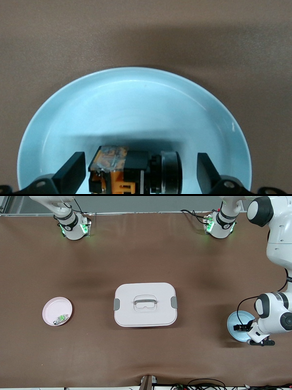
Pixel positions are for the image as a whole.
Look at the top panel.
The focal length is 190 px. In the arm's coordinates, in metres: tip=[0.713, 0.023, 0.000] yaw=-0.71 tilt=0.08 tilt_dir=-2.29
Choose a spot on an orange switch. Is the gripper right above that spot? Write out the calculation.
Orange switch: pixel (134, 175)
Going straight down, the gripper lands at: (141, 163)
Error right in the image ≈ -0.002 m
Error up in the image ≈ 0.009 m (measured parallel to the ground, though from here the point appears below the landing spot)
Image right, in the arm's axes = (cos(yaw), sin(yaw)) = (cos(-0.71), sin(-0.71)) = (0.758, -0.652)
Image up, in the arm's axes = (-sin(yaw), cos(yaw)) = (0.652, 0.758)
Move = error right × image right + error up × image up = -0.002 × (0.758, -0.652) + 0.009 × (0.652, 0.758) = (0.004, 0.008) m
Goal = tip + move = (0.713, 0.023) + (0.004, 0.008) = (0.717, 0.031) m
Length of the move = √(0.004² + 0.008²) = 0.009 m
Lined up (within 0.02 m)? 0.009 < 0.02, so yes
